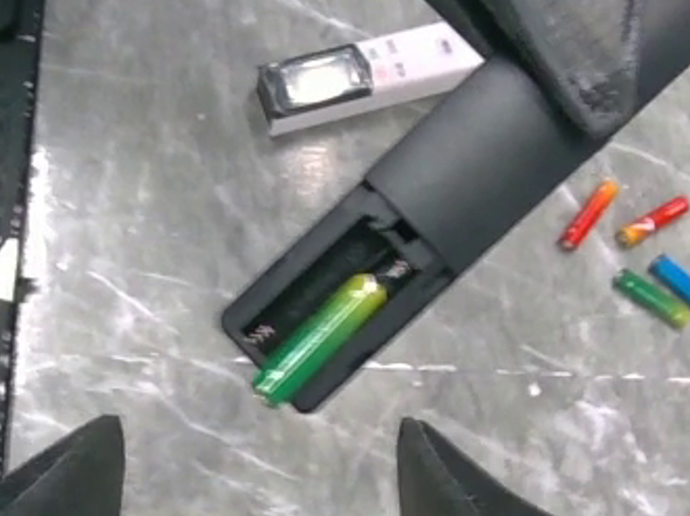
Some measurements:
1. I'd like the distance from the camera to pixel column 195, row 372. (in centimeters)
38.5 cm.
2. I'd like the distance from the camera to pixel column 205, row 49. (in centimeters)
43.3 cm.
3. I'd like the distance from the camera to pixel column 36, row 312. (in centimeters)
37.7 cm.
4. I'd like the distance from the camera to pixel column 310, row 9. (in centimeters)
45.3 cm.
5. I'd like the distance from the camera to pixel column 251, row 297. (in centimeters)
21.9 cm.
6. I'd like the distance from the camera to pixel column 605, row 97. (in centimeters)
21.7 cm.
